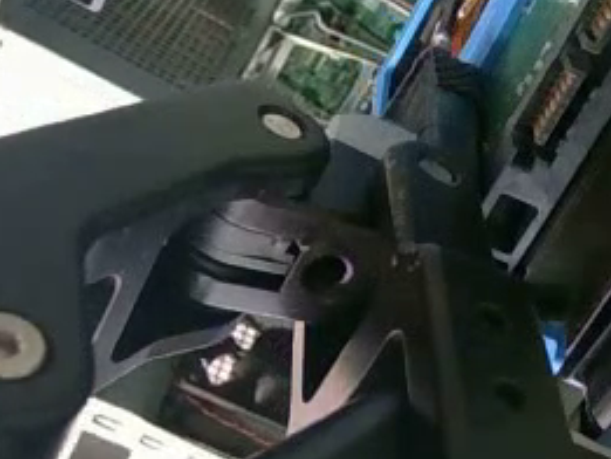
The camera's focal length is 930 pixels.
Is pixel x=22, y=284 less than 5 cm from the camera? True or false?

false

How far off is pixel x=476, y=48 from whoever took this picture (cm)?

15.9 cm

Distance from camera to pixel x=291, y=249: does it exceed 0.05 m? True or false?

true

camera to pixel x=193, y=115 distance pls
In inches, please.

4.1 in

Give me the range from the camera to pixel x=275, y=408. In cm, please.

43.5 cm

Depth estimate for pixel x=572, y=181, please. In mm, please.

122 mm

